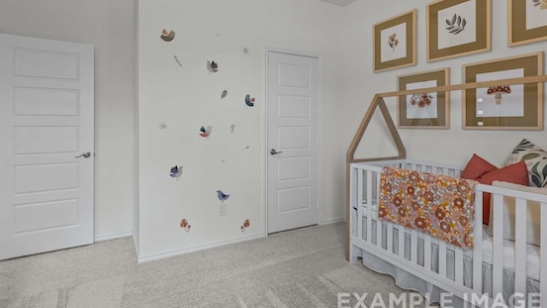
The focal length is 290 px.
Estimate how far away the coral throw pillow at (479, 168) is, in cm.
202.3
